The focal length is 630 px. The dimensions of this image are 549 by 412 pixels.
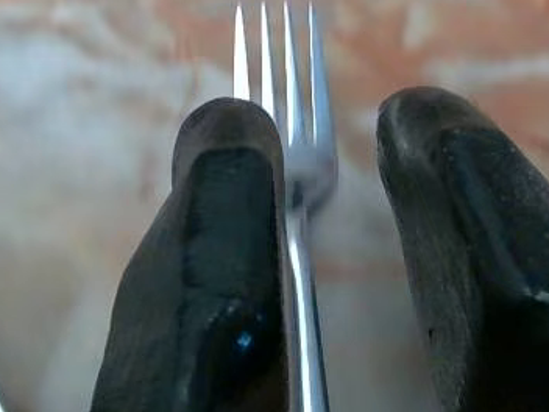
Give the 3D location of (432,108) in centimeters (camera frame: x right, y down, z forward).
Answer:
(2.3, -1.4, 8.9)

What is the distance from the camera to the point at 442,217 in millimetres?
71

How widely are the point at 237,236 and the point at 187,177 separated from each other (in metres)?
0.018

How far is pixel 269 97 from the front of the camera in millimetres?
162

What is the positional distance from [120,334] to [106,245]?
6.8cm

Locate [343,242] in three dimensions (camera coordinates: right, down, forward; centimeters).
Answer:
(1.5, 0.7, 13.4)

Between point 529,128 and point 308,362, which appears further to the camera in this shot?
point 529,128

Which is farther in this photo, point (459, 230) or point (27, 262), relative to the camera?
point (27, 262)

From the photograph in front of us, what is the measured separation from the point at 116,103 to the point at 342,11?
7.4 centimetres

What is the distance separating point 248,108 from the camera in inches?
4.22

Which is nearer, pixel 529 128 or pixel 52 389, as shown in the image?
pixel 52 389

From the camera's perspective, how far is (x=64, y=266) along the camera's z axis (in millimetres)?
133

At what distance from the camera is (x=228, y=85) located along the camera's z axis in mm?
166

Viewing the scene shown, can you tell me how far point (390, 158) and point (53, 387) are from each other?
2.92 inches

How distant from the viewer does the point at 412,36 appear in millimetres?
179

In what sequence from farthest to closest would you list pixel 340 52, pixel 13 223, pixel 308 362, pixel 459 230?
pixel 340 52, pixel 13 223, pixel 308 362, pixel 459 230

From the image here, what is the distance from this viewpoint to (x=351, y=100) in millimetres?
162

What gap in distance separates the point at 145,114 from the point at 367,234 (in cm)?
6.5

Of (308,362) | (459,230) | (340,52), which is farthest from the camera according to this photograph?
(340,52)

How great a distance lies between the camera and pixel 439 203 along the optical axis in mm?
72

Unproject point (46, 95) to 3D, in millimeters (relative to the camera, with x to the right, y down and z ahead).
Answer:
(-61, -29, 164)

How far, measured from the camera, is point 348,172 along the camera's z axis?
0.147m

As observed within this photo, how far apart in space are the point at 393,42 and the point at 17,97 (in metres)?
0.105
